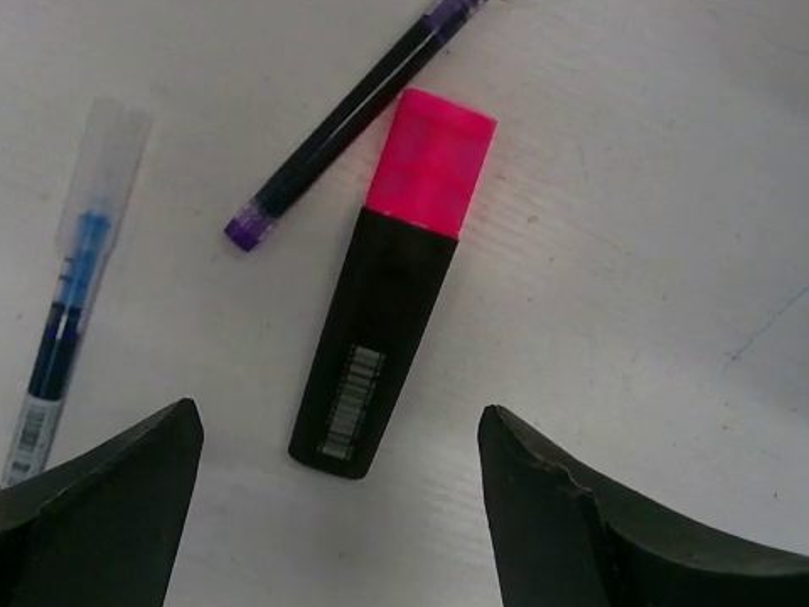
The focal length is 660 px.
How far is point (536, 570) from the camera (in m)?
0.104
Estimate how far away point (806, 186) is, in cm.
18.7
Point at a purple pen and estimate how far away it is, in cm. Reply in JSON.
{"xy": [383, 78], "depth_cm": 17.4}
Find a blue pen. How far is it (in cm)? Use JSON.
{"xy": [71, 297], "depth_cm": 18.5}
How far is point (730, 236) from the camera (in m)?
0.189
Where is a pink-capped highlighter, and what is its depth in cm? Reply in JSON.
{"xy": [396, 285], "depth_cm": 17.5}
